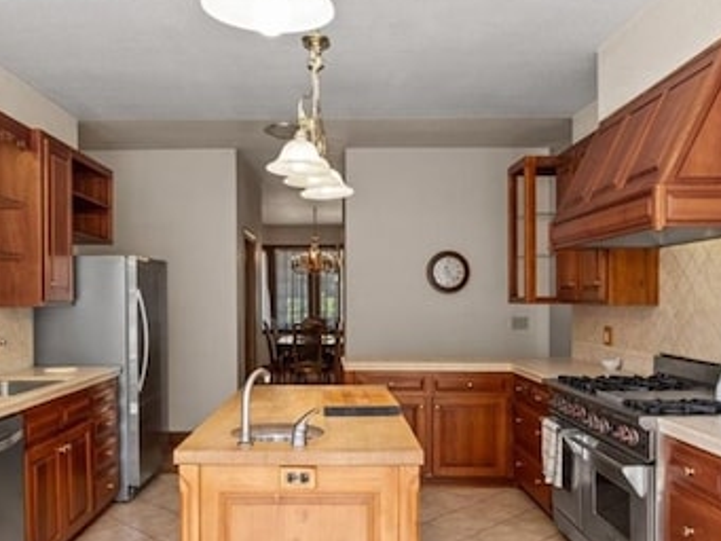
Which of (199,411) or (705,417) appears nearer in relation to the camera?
(705,417)

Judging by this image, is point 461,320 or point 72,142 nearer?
point 72,142

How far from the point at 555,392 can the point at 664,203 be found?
155 cm

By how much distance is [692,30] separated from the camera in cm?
288

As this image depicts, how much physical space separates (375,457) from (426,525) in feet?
7.31

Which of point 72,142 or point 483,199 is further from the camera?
point 483,199

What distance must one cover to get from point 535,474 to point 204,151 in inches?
157

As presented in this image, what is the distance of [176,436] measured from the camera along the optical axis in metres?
6.00

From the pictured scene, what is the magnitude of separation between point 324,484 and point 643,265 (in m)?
2.70

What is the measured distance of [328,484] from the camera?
199 centimetres

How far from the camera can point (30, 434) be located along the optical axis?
3.05 m

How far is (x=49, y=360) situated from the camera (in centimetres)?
431

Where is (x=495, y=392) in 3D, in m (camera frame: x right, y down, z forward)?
(0.96, 0.88, 4.81)

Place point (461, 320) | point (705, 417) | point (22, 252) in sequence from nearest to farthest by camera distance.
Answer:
1. point (705, 417)
2. point (22, 252)
3. point (461, 320)

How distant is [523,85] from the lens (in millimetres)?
4313

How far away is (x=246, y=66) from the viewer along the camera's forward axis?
3882 millimetres

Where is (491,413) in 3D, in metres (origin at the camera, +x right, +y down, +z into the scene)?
(0.93, 1.04, 4.81)

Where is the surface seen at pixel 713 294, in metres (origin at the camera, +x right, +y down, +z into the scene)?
(1.70, 0.13, 3.34)

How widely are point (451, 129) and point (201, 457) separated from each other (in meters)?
3.98

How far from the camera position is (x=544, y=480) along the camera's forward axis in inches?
158

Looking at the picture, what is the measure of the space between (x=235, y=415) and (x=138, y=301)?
208 centimetres

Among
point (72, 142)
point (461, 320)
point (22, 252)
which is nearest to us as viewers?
point (22, 252)

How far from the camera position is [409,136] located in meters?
5.58
